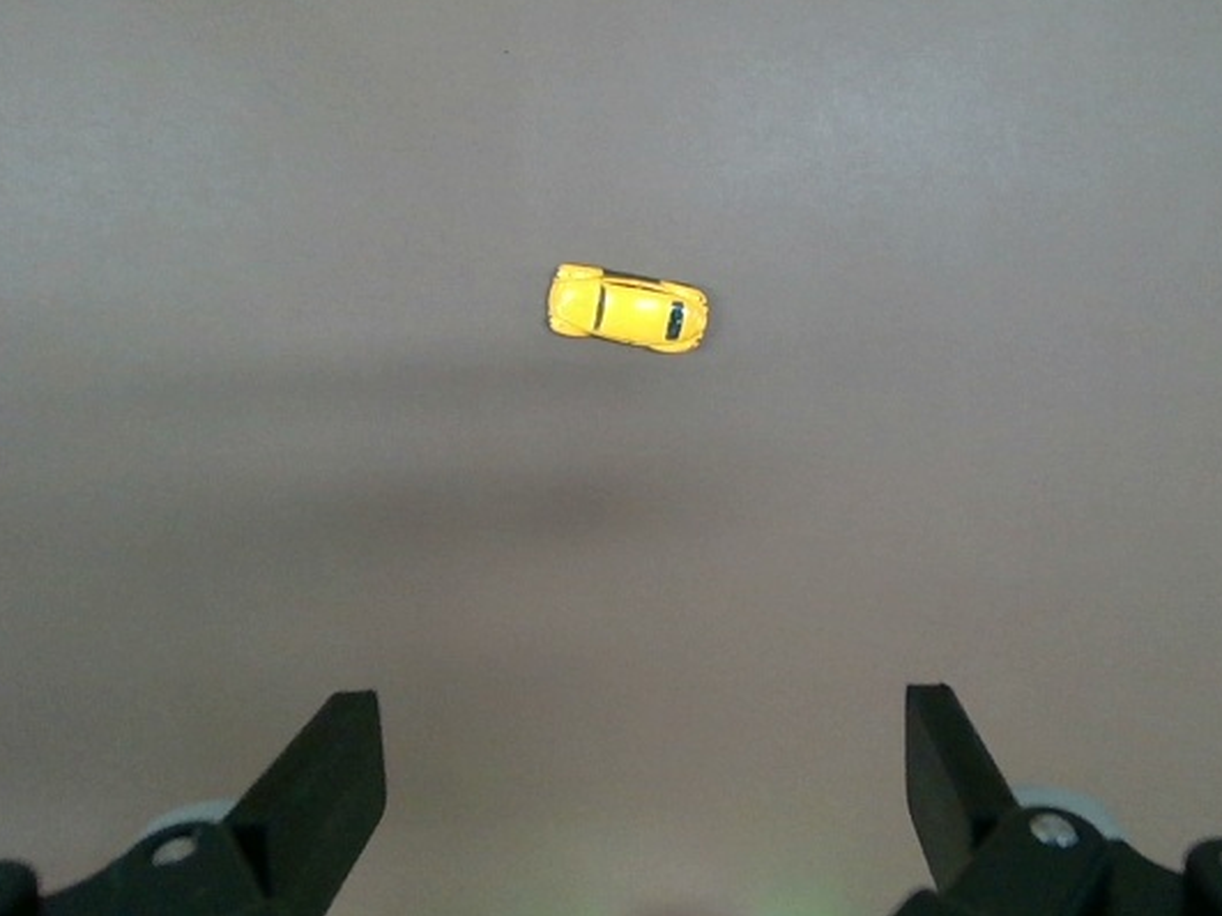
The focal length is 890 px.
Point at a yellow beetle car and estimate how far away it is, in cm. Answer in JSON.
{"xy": [650, 314], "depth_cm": 57.5}
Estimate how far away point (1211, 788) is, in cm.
66.7
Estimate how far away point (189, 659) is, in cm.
66.7
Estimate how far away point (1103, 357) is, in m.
0.616
